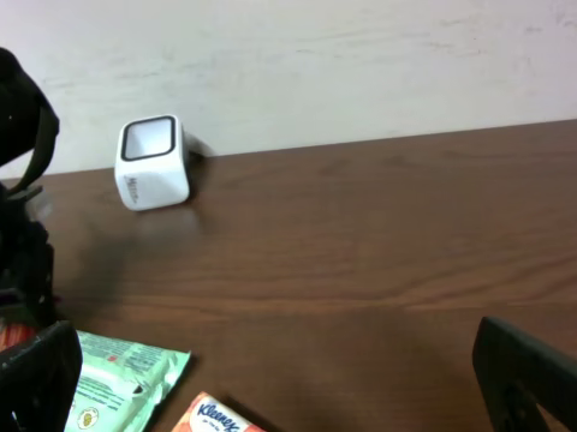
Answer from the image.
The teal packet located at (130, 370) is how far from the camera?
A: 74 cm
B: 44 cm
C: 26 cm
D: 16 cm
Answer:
C: 26 cm
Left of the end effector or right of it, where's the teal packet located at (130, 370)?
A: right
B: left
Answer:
B: left
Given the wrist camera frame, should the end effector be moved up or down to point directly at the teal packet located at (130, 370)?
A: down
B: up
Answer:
A: down
